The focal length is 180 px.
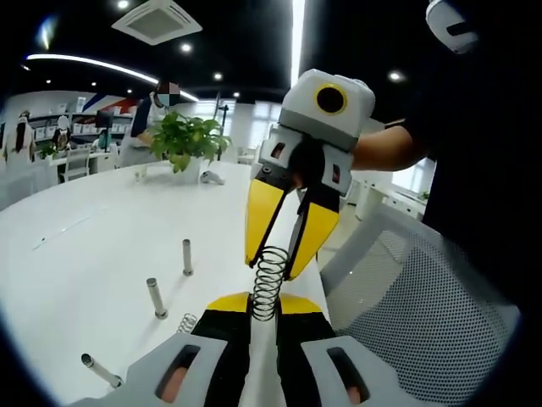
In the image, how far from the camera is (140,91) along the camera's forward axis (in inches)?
134.31

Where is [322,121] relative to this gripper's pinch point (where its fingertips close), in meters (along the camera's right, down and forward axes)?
(0.043, -0.134, 0.020)

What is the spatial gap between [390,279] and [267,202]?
22.3 centimetres

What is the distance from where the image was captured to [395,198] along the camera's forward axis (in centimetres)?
242.1

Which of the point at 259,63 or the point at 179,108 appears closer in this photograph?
the point at 259,63

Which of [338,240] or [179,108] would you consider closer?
[338,240]

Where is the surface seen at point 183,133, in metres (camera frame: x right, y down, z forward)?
(-0.353, -0.321, 0.646)

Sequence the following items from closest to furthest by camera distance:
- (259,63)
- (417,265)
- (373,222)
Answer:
(417,265)
(373,222)
(259,63)

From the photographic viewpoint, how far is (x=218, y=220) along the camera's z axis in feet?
1.466

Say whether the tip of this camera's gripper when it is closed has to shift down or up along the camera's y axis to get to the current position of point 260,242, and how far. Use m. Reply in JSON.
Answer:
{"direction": "up", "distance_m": 0.042}

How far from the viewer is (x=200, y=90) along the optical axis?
12.997 ft

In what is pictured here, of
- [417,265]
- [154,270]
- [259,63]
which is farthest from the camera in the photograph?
[259,63]

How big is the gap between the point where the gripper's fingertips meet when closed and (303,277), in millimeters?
191

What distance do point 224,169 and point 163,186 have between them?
2.406 ft

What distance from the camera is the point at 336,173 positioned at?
0.435 ft

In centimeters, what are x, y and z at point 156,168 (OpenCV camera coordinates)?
(-75.8, -28.5, 103.2)

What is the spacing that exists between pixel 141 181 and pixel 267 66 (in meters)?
3.688

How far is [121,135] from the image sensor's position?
11.207ft

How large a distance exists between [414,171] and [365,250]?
500.9 cm

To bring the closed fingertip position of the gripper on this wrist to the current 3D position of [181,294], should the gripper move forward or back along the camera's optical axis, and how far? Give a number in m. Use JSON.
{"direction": "forward", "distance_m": 0.087}

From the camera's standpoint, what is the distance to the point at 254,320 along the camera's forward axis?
190mm

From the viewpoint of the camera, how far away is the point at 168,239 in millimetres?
318

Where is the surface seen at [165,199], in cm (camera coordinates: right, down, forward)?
(-33.5, -3.4, 52.2)

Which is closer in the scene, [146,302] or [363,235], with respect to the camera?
[146,302]

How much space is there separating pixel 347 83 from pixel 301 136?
0.221 ft

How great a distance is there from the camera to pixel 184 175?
2.387ft

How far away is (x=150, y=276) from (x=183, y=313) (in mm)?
86
